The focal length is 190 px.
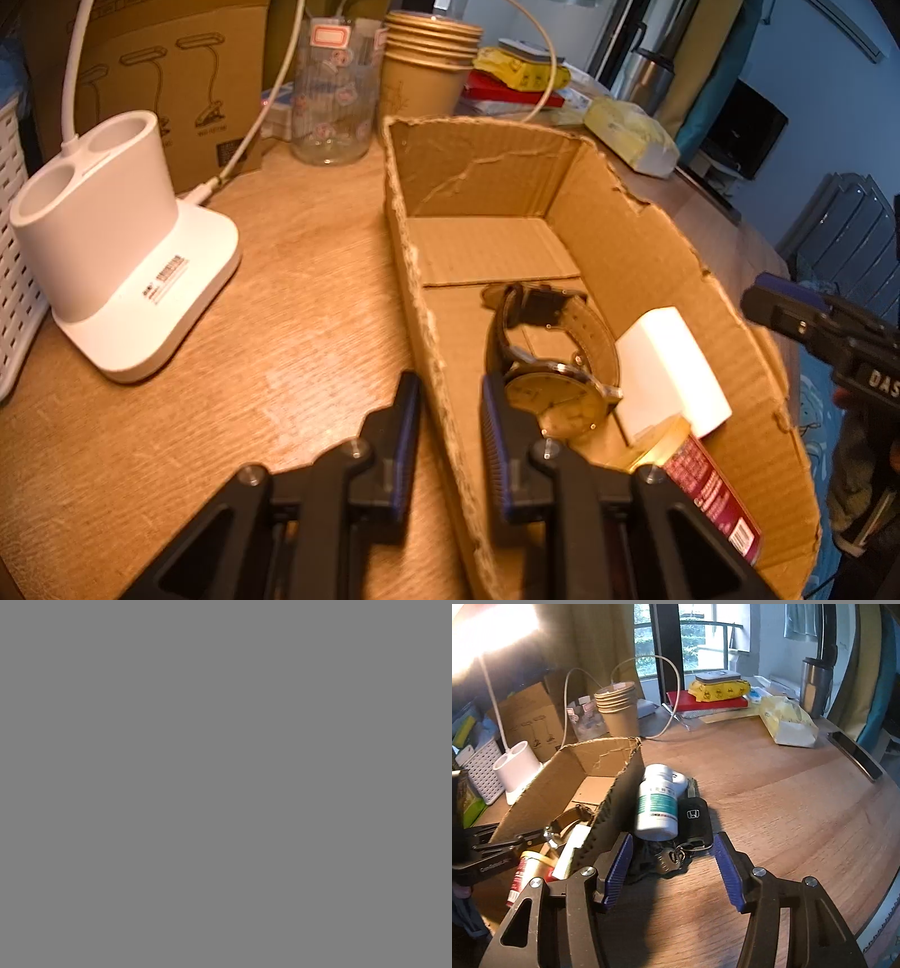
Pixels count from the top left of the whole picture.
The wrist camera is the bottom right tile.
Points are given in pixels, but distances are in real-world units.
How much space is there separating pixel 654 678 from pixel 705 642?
0.90 m

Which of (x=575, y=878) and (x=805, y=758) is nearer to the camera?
(x=575, y=878)

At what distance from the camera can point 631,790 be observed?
0.20 metres

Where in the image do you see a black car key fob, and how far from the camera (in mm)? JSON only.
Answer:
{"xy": [695, 822], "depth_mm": 191}

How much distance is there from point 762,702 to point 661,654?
1.073ft

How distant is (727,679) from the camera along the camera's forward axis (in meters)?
0.35

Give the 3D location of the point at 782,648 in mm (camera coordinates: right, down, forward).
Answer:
(1355, -1718, 1554)

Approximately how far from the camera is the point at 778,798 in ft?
0.73

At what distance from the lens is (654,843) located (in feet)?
0.61

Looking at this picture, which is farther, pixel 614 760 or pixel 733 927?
pixel 614 760

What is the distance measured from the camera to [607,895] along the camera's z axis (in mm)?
65

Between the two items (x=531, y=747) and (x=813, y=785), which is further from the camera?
(x=531, y=747)

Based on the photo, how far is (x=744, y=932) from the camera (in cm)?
11.9

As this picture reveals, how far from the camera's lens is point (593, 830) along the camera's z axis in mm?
132

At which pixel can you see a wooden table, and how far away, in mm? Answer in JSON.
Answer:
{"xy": [781, 801], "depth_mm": 218}

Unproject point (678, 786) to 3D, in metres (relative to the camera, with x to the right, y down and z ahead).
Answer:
(0.004, 0.001, 0.228)

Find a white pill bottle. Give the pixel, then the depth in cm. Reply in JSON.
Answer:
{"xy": [659, 807], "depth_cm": 17.1}

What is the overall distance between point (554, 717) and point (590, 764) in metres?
0.14

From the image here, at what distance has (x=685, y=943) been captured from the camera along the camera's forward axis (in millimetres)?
119

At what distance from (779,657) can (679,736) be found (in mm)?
2395
